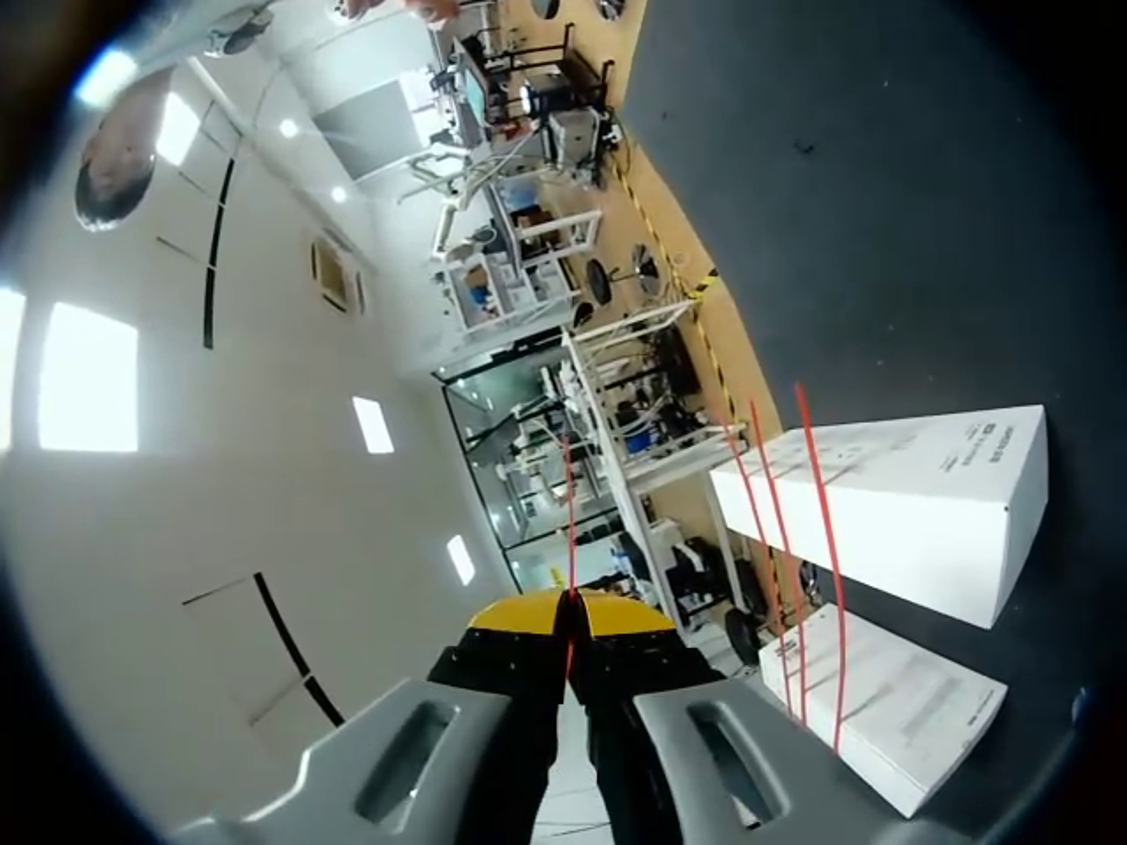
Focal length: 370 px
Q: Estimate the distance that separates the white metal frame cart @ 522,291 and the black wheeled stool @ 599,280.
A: around 2400 mm
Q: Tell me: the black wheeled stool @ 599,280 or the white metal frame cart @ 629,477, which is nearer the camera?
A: the white metal frame cart
